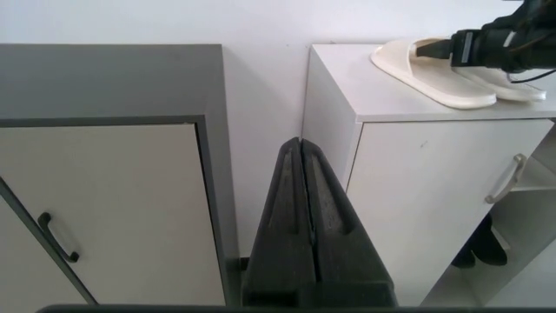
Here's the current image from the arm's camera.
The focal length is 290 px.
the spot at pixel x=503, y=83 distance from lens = 35.9 cm
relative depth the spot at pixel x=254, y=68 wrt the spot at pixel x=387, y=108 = 19.2 cm
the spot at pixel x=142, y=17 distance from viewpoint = 44.8 cm
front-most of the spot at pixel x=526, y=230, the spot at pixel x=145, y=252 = The spot at pixel x=145, y=252
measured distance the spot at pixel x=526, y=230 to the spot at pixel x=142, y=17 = 86.6 cm
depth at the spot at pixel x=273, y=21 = 47.2 cm
